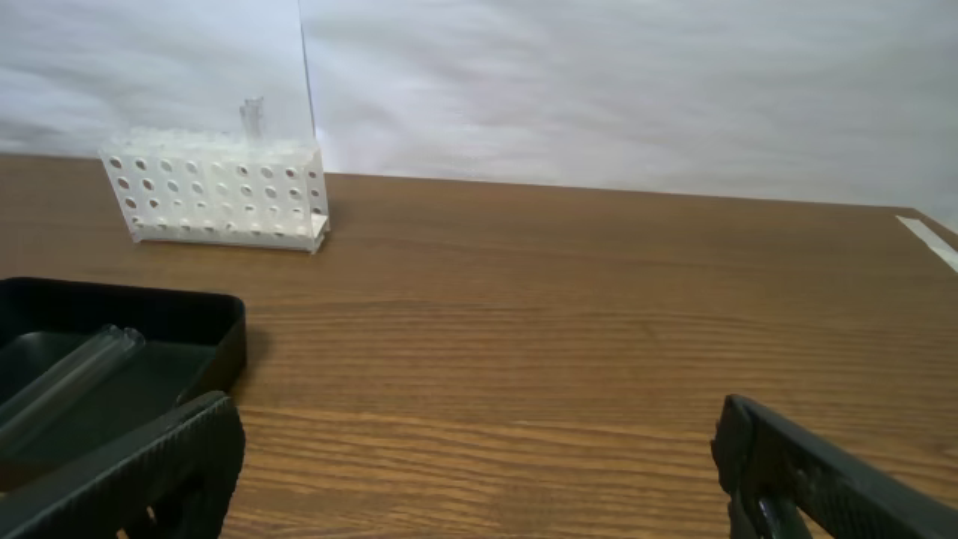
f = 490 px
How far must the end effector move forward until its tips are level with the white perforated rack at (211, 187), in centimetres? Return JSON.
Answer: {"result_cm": 34.6}
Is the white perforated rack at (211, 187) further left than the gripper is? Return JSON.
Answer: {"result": true}
